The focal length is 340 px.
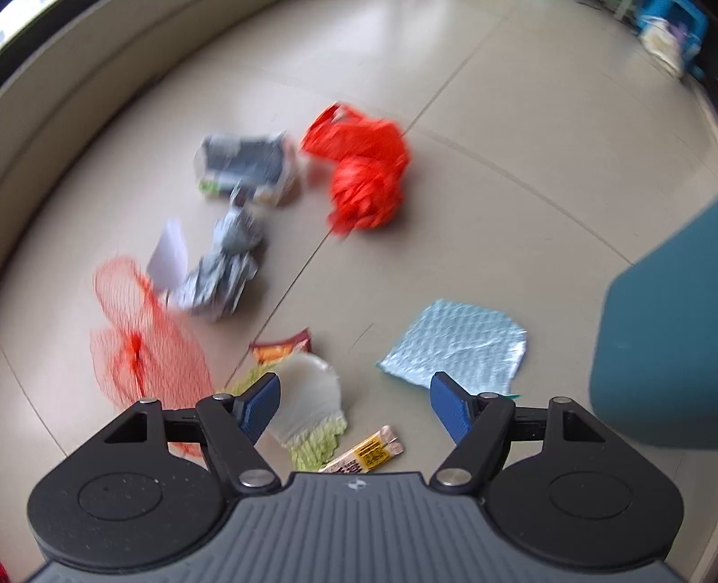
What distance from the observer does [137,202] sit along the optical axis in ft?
1.14

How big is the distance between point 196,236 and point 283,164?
12.3 centimetres

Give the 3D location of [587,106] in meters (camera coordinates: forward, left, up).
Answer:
(0.450, -0.436, 0.370)

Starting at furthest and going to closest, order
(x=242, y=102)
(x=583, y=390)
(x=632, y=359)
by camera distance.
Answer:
(x=242, y=102) → (x=583, y=390) → (x=632, y=359)

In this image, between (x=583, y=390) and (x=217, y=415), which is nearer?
(x=217, y=415)

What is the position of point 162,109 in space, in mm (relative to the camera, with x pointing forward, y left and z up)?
(399, 308, 299)

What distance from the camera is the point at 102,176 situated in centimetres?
36.0

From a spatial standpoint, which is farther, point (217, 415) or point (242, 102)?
point (242, 102)

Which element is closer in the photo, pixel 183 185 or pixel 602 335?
pixel 602 335

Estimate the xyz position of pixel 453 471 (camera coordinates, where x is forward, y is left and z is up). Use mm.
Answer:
(61, -20, -35)

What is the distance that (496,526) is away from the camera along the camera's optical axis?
0.148 ft

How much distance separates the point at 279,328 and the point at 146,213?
230mm

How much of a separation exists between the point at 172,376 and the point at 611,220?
574 mm

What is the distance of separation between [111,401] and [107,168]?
33.3cm

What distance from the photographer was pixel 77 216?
34.0 centimetres

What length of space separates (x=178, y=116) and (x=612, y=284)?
63.8cm

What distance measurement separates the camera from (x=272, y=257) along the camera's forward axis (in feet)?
1.08

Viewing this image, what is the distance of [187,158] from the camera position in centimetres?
36.7

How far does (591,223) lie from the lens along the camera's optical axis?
362 millimetres

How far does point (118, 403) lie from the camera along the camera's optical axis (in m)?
0.28

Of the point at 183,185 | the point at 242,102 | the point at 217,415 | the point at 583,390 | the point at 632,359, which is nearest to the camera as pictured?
the point at 217,415

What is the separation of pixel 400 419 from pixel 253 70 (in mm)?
533

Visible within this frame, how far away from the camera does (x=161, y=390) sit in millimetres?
277
